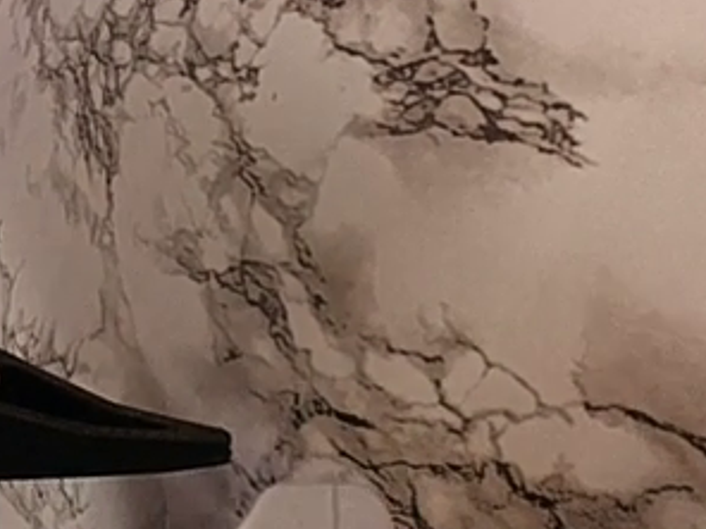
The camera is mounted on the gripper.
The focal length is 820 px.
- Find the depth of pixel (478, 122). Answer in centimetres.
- 17.8 centimetres
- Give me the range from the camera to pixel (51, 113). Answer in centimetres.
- 37.9 centimetres
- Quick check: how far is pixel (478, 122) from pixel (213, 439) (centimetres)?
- 9.2 centimetres
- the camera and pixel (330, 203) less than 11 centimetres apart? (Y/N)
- N
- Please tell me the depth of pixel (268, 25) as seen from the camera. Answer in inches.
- 9.8 inches
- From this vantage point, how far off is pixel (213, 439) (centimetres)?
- 18.1 centimetres
